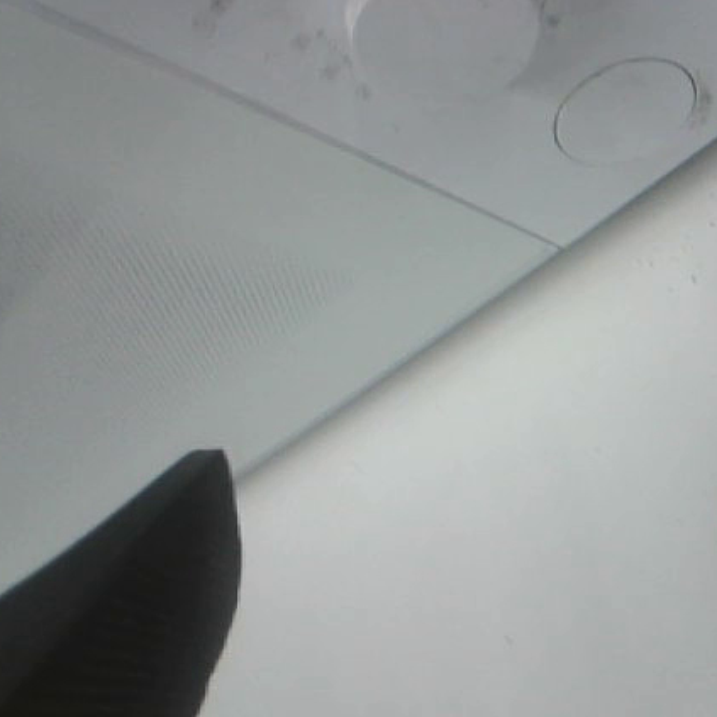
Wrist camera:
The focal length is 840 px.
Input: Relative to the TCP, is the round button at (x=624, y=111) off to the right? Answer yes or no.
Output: yes
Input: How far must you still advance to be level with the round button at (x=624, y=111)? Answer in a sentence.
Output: Along the gripper's pointing direction, the round button at (x=624, y=111) lies ahead of the fingertips by 106 millimeters.
